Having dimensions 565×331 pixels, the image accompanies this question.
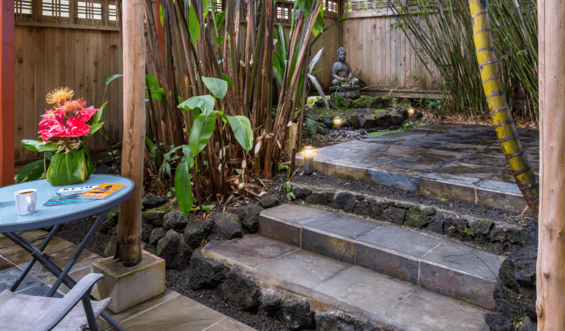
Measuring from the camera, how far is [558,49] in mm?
1083

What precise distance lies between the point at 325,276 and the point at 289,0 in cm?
508

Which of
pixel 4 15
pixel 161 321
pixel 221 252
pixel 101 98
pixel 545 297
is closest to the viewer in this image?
pixel 545 297

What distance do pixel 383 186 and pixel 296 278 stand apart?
106cm

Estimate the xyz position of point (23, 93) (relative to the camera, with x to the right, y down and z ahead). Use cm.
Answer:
(-220, -61, 362)

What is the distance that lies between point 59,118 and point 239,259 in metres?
1.14

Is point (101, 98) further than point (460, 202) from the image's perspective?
Yes

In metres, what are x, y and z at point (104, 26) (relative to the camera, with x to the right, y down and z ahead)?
(-1.70, -1.32, 4.04)

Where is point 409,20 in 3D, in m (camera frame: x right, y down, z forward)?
(1.71, -1.94, 5.71)

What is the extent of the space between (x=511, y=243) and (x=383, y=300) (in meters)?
0.74

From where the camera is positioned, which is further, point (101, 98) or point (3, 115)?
point (101, 98)

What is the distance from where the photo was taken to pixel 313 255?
2408 mm

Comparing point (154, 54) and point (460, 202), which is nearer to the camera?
point (460, 202)

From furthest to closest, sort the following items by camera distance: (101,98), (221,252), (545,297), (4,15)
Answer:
1. (101,98)
2. (4,15)
3. (221,252)
4. (545,297)

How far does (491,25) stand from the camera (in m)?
4.61

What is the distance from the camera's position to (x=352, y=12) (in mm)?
7070

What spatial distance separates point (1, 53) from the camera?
2.96m

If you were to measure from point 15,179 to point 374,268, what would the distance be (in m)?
2.98

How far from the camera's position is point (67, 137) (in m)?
1.93

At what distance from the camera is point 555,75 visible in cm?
109

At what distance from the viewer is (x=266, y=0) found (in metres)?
3.05

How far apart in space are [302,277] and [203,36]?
1671 mm

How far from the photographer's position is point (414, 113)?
586 centimetres
